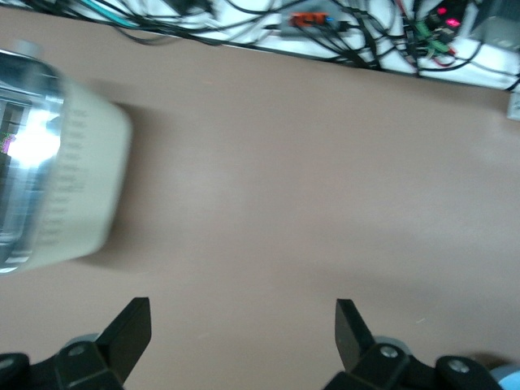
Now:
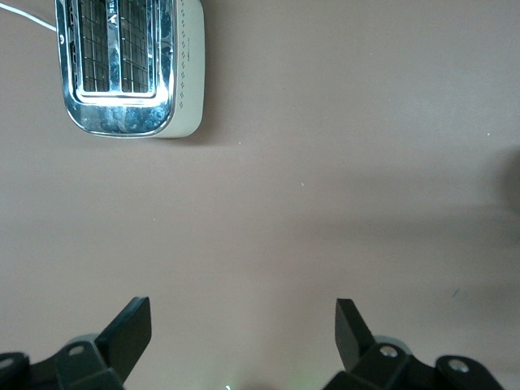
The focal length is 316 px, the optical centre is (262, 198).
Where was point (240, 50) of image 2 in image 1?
[163, 176]
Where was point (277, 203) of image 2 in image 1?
[171, 352]
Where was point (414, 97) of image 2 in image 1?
[343, 263]
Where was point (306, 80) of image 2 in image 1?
[227, 222]
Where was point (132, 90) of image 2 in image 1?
out of view
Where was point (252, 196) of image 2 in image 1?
hidden
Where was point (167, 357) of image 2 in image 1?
out of view
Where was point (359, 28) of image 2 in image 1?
[292, 179]
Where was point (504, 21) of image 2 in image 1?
[442, 204]
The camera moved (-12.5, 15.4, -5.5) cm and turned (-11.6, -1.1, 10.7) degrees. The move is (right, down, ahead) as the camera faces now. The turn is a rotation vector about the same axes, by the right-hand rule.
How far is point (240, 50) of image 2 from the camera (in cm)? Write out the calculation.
In image 1: (163, 176)
Lens distortion: small
With the camera's turn undone = (163, 176) rotated by (11.6, 1.1, -10.7) degrees = (158, 130)
Shift in x = 158 - 240 = -82 px
Pixels from centre = 158 - 262 = -104 px
Depth = (focal length * move right - pixels from centre * move ahead) / shift = (316 * (-12.5) - (-104) * (-5.5)) / (-82) = (-3950 - 572) / (-82) = -4522 / (-82) = 55.1 cm
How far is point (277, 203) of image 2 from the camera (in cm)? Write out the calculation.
In image 1: (171, 352)
Lens distortion: small
With the camera's turn undone = (171, 352) rotated by (11.6, 1.1, -10.7) degrees = (206, 291)
Shift in y = 291 - 203 = 88 px
Pixels from centre = 291 - 198 = 93 px
Depth = (focal length * move down - pixels from centre * move ahead) / shift = (316 * 15.4 - 93 * (-5.5)) / 88 = (4866.4 - (-511.5)) / 88 = 5377.9 / 88 = 61.1 cm
